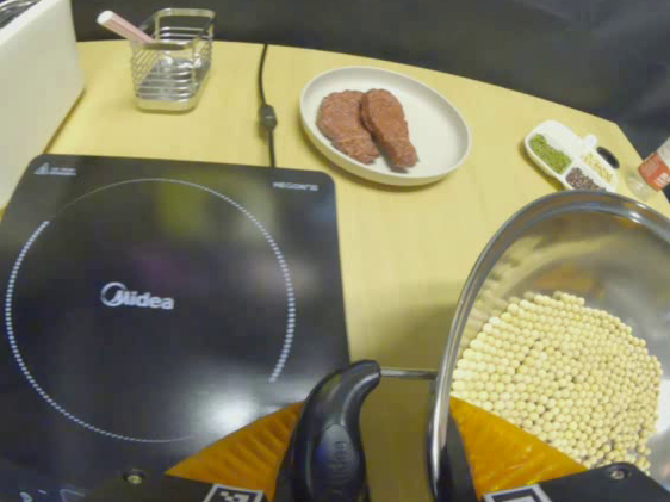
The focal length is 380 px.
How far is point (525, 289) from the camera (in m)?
0.21
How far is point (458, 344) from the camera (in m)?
0.12
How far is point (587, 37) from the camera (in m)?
0.58
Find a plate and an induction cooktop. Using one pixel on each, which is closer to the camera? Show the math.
Plate: pixel (435, 124), depth ≈ 49.7 cm
Induction cooktop: pixel (155, 329), depth ≈ 20.7 cm
Comparison: 20.7 < 49.7
Closer: induction cooktop
